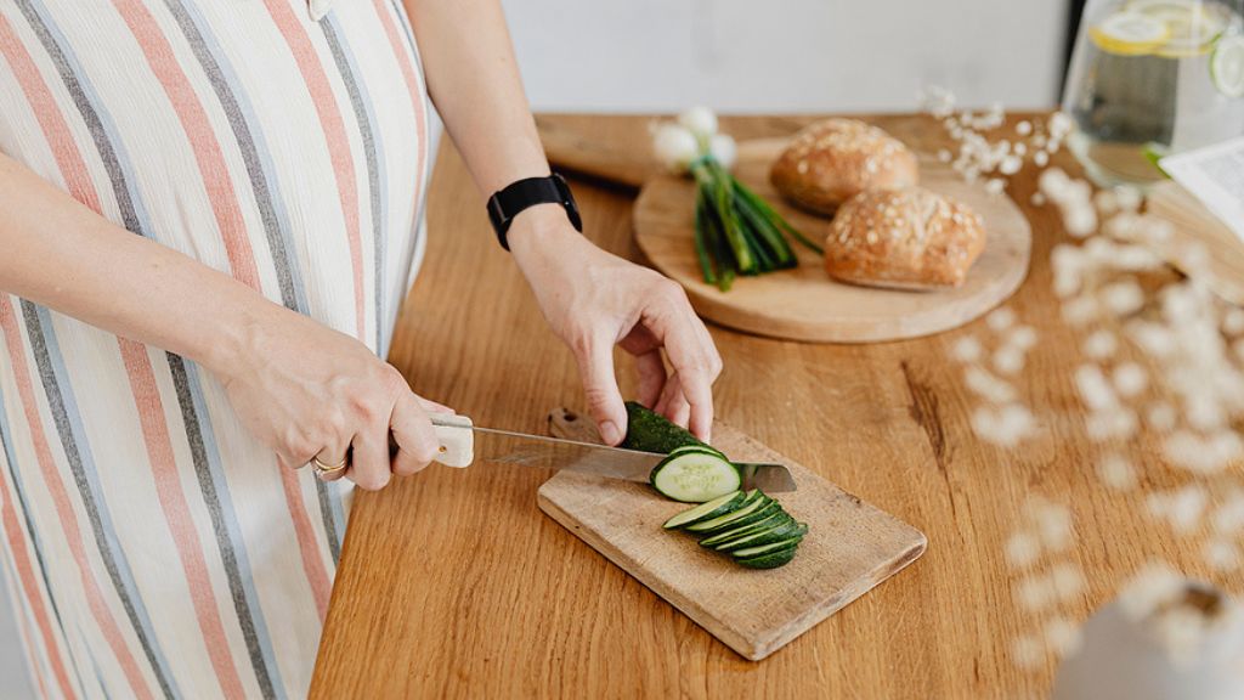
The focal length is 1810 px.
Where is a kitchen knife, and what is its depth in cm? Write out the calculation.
Position in the image: (570, 453)
Opposite edges: (437, 439), (793, 484)
Size in the image = √((793 - 437)² + (484 - 439)²) = 359 px
True size ≈ 20.8 cm
Distance from the camera = focal length · true size / size in the image = 1810 · 20.8 / 359 = 104.9 cm
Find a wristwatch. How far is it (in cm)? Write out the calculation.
Position in the image: (530, 198)
Opposite edges: (487, 212), (572, 195)
Size in the image = √((572 - 487)² + (212 - 195)²) = 87 px
True size ≈ 5.5 cm
Distance from the camera = focal length · true size / size in the image = 1810 · 5.5 / 87 = 114.4 cm
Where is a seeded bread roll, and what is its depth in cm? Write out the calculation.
Position in the image: (903, 240)
Opposite edges: (825, 242), (984, 238)
Size in the image = √((984 - 825)² + (242 - 238)²) = 159 px
True size ≈ 10.7 cm
Distance from the camera = focal length · true size / size in the image = 1810 · 10.7 / 159 = 121.8 cm
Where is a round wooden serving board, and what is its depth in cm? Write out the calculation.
Position in the image: (810, 281)
Opposite edges: (638, 243), (1023, 281)
Size in the image = √((1023 - 638)² + (281 - 243)²) = 387 px
True size ≈ 26.3 cm
Distance from the camera = focal length · true size / size in the image = 1810 · 26.3 / 387 = 123.0 cm
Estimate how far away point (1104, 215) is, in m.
1.330
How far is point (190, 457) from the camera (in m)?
1.035
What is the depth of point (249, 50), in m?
1.003
